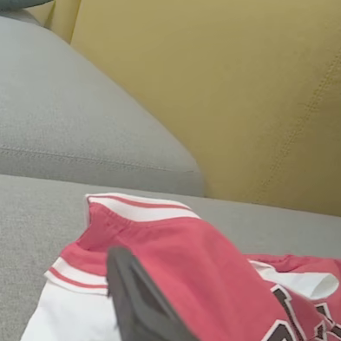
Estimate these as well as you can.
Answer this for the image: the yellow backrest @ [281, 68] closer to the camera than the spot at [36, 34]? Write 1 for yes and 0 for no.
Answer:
1
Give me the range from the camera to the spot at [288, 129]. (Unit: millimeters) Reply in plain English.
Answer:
Seen from the camera, the spot at [288, 129] lies at a depth of 740 mm.
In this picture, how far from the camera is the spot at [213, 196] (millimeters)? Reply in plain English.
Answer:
Seen from the camera, the spot at [213, 196] lies at a depth of 826 mm.
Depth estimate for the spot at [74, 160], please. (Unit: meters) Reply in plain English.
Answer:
From where the picture was taken, the spot at [74, 160] is about 0.627 m away.
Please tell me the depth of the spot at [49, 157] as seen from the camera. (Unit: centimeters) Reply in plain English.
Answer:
The range from the camera to the spot at [49, 157] is 60.5 cm.
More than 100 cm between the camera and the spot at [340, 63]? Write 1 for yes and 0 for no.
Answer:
0
